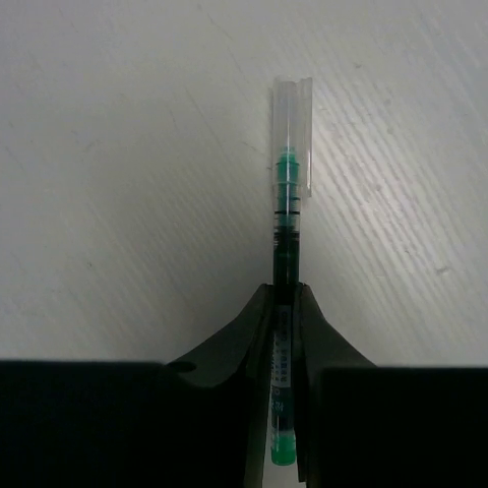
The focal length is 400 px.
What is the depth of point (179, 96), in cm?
15.7
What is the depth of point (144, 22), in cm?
15.5
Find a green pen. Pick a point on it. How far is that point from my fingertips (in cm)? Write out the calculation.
Where the fingertips would meet: at (286, 294), depth ≈ 14.9 cm
Green pen: at (293, 97), depth ≈ 15.6 cm
Forward = object depth - fingertip depth = 15.6 - 14.9 = 0.7 cm
Right of the fingertips ≈ 0.2 cm
Down from the fingertips ≈ -7.7 cm
Total distance = √(forward² + right² + down²) = √(0.7² + 0.2² + (-7.7)²) = 7.7 cm
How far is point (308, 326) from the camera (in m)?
0.102
